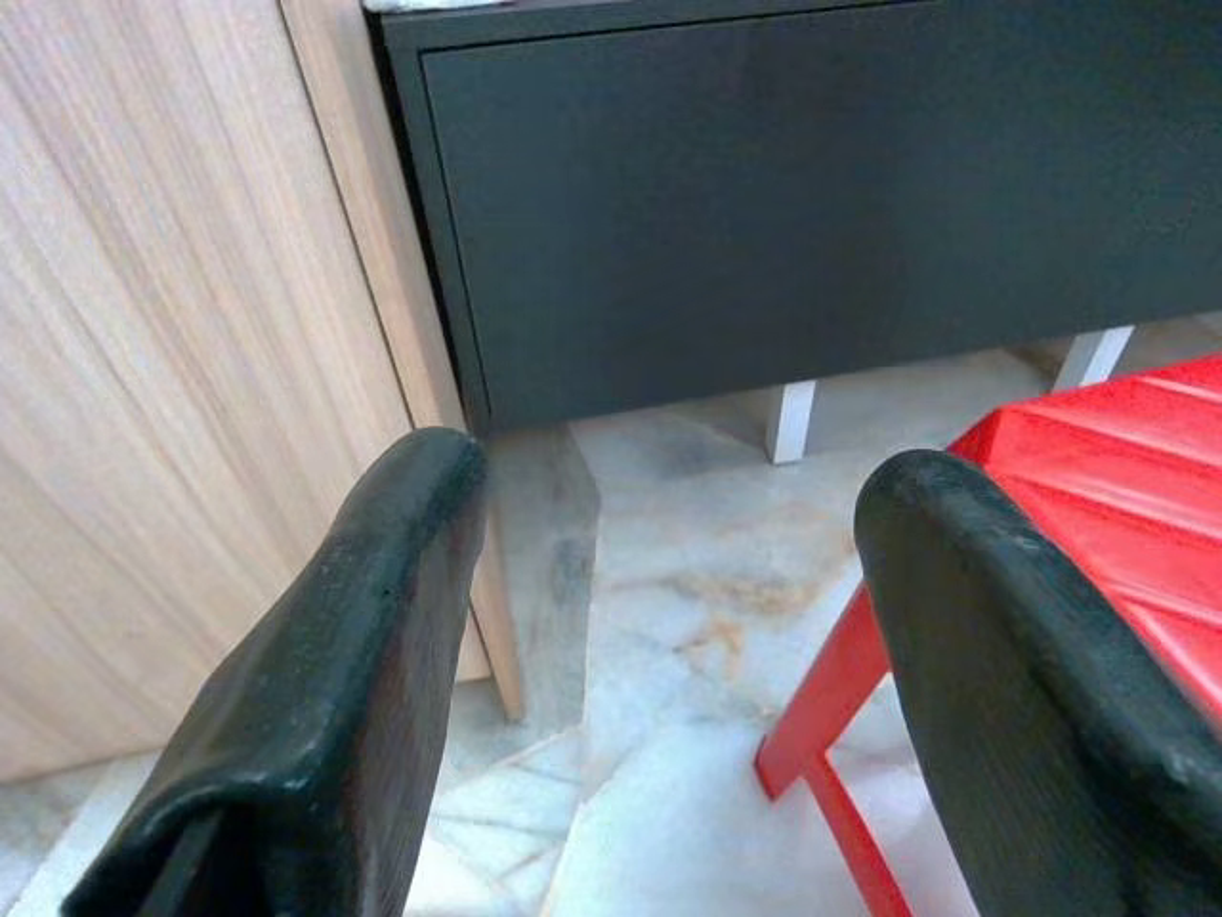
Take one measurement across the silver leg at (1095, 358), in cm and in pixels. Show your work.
Real span ≈ 5.4 cm
Edge pixels: (1072, 347), (1113, 368)
Span in pixels = √((1113 − 1072)² + (368 − 347)²) = 46 px
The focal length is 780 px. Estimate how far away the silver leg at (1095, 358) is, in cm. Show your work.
Distance = focal length × real span ÷ span in pixels = 780 × 5.4 ÷ 46 = 91.6 cm
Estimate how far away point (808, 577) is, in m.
0.874
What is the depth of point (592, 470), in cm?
100.1
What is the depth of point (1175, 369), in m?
0.417
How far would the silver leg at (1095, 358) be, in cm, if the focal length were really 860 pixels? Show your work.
Distance = focal length × real span ÷ span in pixels = 860 × 5.4 ÷ 46 = 101.0 cm
